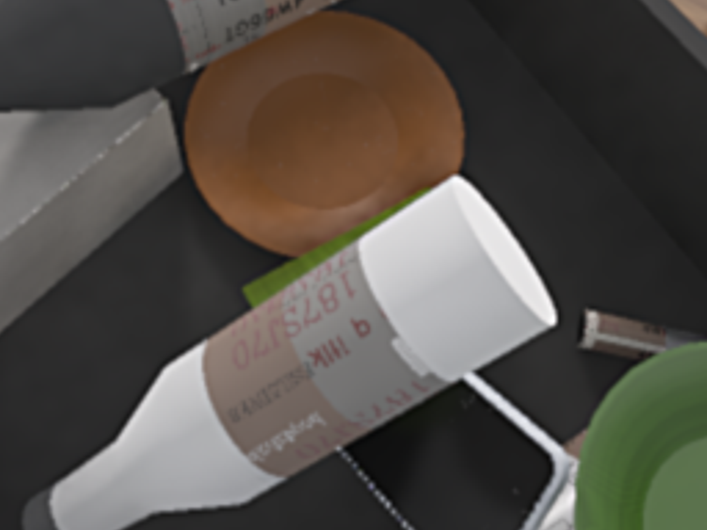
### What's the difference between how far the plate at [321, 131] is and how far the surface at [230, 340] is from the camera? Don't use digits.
seventeen centimetres

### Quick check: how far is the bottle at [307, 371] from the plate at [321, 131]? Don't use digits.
twenty-two centimetres

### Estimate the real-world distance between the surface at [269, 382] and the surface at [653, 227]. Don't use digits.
twenty-eight centimetres

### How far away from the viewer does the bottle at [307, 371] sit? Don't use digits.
thirty-two centimetres

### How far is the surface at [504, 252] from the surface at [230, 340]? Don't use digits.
ten centimetres

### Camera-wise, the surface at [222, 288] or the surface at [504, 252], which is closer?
the surface at [504, 252]

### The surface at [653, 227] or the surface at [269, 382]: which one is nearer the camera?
the surface at [269, 382]

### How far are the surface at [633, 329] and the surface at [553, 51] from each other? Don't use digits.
fifteen centimetres

